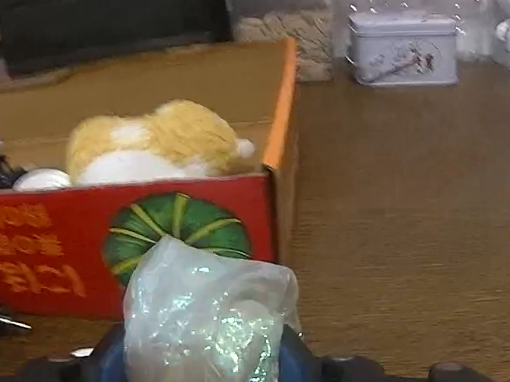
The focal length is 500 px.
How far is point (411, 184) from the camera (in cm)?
28.3
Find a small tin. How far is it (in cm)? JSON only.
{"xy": [394, 49], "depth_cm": 42.8}
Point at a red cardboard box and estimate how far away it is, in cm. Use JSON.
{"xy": [45, 252], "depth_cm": 20.2}
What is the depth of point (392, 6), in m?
0.481
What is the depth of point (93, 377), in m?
0.093
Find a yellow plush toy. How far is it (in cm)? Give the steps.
Location: (180, 139)
Edge pixels: (67, 148), (236, 135)
Apparent size = √((236 − 67)² + (148 − 135)²) = 169 px
Real size ≈ 9.9 cm
Depth = focal length × real size ÷ apparent size = 500 × 9.9 ÷ 169 = 29.3 cm
